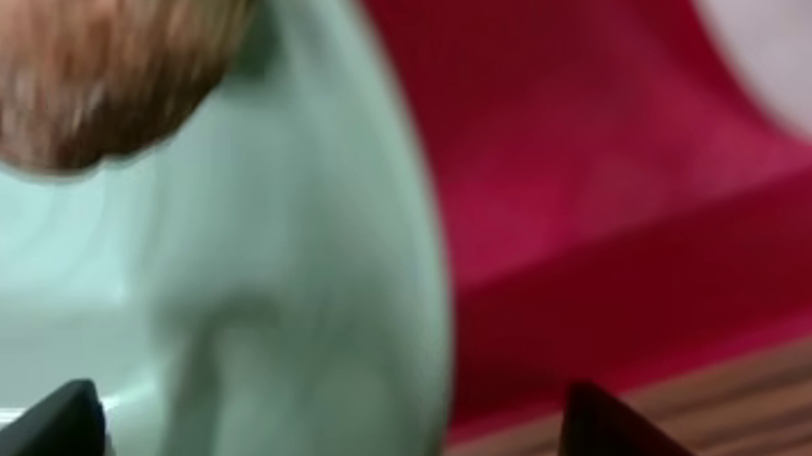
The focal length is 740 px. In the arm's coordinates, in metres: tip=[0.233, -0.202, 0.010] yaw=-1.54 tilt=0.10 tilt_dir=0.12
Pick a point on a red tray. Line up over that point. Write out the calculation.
Red tray: at (674, 238)
Spot straight below the gripper: (333, 345)
Error right in the picture ~ 0.048 m
Error up in the picture ~ 0.019 m
Picture right, in the arm's axes = (cos(yaw), sin(yaw)) = (cos(-1.54), sin(-1.54)) = (0.031, -1.000)
Picture up, in the arm's axes = (-sin(yaw), cos(yaw)) = (1.000, 0.031)
Move = error right * picture right + error up * picture up = 0.048 * (0.031, -1.000) + 0.019 * (1.000, 0.031) = (0.020, -0.047) m
Goal = tip + move = (0.233, -0.202) + (0.020, -0.047) = (0.253, -0.249) m
Length of the move = sqrt(0.020**2 + (-0.047)**2) = 0.051 m
Already lined up (within 0.02 m)? 0.051 >= 0.02, so no
